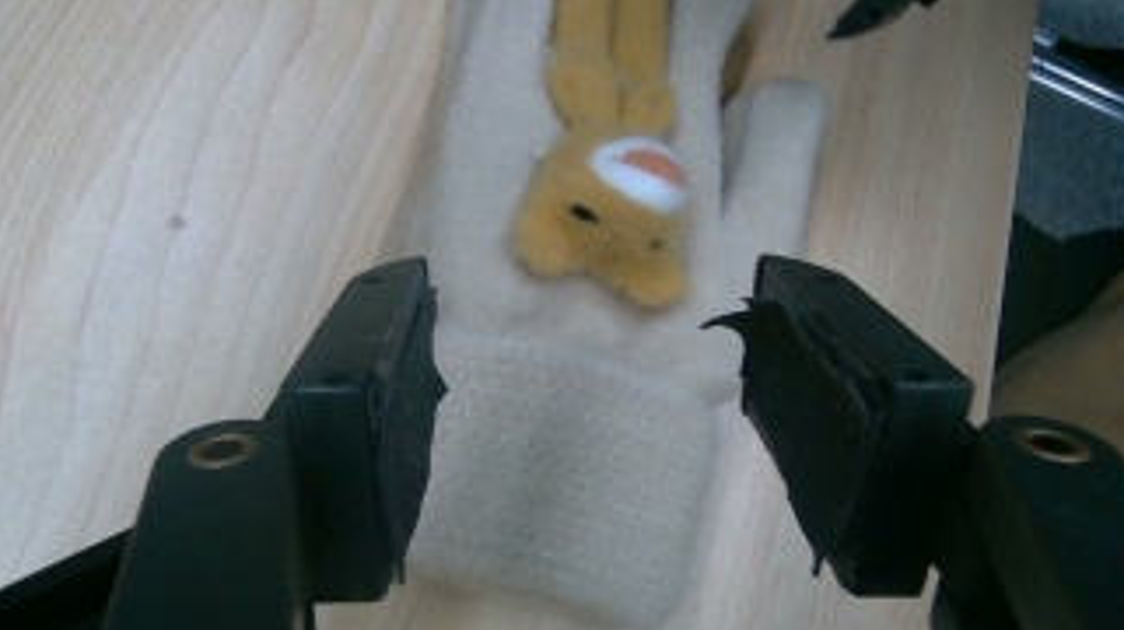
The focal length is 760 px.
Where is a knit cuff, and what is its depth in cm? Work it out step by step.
Position in the image: (572, 477)
Opposite edges: (535, 593), (585, 357)
Size in the image = √((585 - 535)² + (593 - 357)²) = 241 px
Actual size ≈ 5.8 cm
Depth = focal length × actual size / size in the image = 760 × 5.8 / 241 = 18.3 cm
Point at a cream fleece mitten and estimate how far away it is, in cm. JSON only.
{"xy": [590, 376], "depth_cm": 18.5}
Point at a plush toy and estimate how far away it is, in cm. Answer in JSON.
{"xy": [607, 194], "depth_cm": 16.1}
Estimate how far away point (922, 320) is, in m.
0.228
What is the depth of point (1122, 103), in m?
0.944
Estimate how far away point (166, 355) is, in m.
0.191
